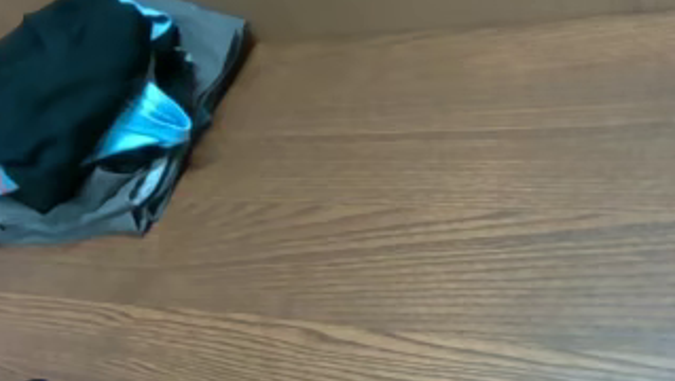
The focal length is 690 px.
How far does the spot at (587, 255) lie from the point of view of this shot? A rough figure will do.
Approximately 519 millimetres.

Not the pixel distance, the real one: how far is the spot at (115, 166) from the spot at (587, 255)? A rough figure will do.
Approximately 465 millimetres.

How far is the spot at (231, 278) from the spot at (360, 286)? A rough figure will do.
Approximately 130 millimetres.

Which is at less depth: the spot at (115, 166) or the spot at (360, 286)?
The spot at (360, 286).

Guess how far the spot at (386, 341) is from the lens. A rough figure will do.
Approximately 536 millimetres.

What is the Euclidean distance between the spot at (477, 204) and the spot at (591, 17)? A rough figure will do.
Approximately 259 millimetres.

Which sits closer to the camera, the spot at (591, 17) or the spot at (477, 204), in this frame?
The spot at (477, 204).

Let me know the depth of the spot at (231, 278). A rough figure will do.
Approximately 637 millimetres.

